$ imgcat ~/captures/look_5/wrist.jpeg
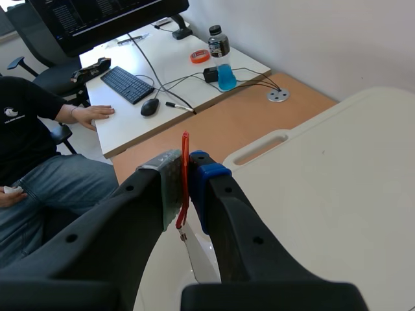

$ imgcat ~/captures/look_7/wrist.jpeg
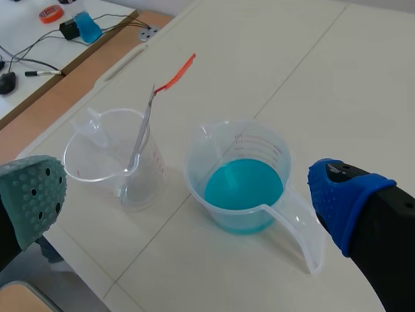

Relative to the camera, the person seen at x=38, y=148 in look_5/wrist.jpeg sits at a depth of 110.9 cm.
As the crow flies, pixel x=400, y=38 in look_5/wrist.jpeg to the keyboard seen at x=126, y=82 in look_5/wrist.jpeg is 101.4 cm.
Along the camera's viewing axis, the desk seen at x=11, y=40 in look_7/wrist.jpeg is 111.8 cm out.
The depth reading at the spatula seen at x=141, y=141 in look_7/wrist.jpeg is 28.6 cm.
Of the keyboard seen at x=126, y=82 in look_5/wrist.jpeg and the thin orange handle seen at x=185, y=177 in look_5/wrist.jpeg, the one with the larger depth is the keyboard.
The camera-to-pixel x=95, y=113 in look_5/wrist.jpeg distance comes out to 103.2 cm.
